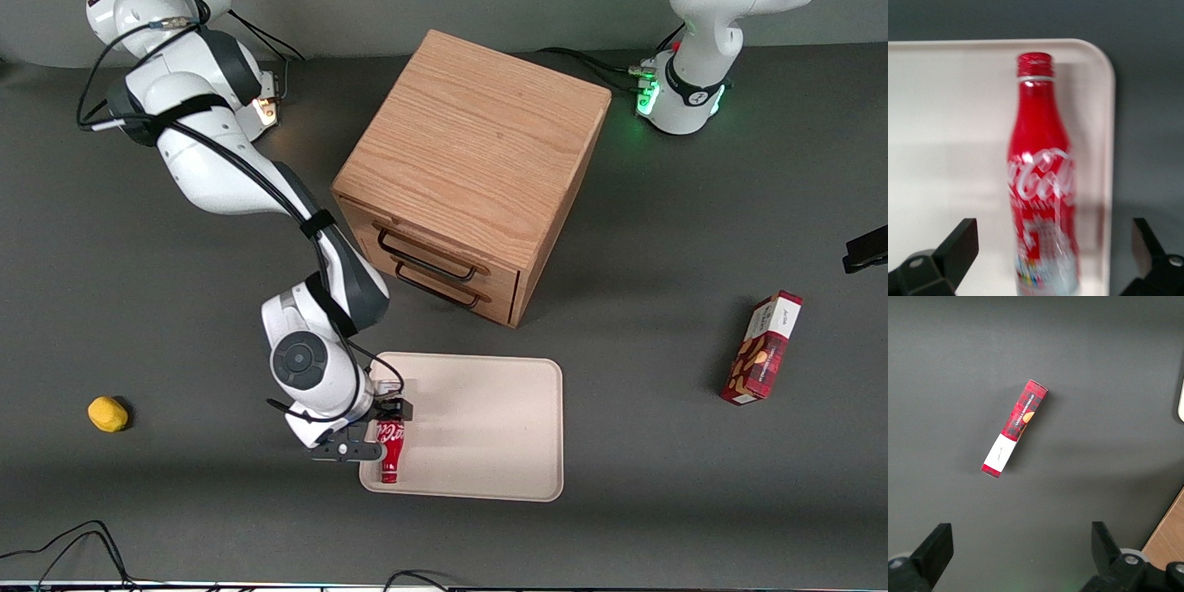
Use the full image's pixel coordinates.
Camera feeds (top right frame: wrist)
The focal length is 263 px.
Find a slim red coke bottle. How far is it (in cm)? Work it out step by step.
Position in the image: (1040, 180)
Endpoints: (1008, 175), (1073, 172)
Apparent span = sqrt((1073 - 1008)**2 + (175 - 172)**2) = 65 px
Physical span ~ 4.9 cm
Distance = focal length * physical span / apparent span = 263 * 4.9 / 65 = 19.8 cm
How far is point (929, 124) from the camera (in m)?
0.245
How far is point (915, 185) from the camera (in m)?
0.250
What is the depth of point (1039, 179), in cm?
18.7
